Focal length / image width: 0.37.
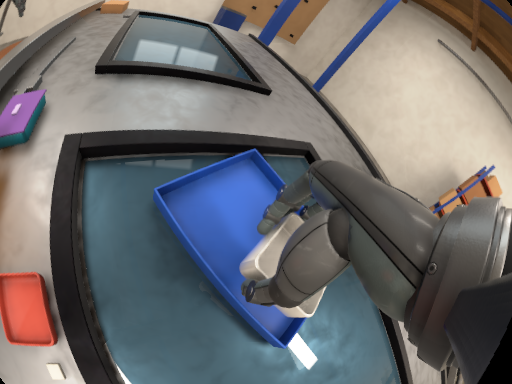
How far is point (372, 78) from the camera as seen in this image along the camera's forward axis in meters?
3.93

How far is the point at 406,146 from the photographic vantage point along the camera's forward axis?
3.60 meters

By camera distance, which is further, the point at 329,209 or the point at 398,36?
the point at 398,36

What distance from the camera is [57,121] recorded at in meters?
0.20

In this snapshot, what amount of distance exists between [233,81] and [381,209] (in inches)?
24.44

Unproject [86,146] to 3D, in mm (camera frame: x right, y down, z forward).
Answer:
(-258, -69, 203)

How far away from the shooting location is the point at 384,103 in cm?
385.0

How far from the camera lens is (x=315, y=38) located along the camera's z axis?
425.1cm

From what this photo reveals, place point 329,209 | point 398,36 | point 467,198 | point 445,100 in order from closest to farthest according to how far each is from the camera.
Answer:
point 329,209
point 467,198
point 445,100
point 398,36

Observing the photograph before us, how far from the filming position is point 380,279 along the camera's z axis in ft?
0.17

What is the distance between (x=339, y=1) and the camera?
3.06m

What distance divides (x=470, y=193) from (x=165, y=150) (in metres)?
4.01

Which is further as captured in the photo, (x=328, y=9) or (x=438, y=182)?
(x=328, y=9)

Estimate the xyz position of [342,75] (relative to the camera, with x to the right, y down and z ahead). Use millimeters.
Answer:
(2636, -3550, 4642)

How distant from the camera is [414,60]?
2.81m

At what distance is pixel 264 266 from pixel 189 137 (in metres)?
0.25

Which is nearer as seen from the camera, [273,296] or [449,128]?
[273,296]

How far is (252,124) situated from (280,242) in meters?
0.36

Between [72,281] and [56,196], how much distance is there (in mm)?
112

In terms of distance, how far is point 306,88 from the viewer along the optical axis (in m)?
1.05

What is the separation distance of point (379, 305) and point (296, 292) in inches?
1.94

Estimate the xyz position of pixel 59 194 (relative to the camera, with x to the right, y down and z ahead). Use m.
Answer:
(-0.254, 0.003, 0.152)

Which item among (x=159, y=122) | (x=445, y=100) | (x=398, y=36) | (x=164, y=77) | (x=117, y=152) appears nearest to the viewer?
(x=117, y=152)
